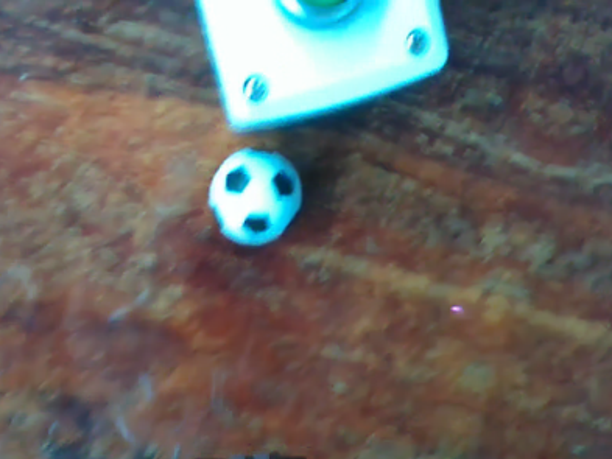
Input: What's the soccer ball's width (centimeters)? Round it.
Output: approx. 3 cm
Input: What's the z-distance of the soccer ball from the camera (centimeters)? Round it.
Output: approx. 26 cm
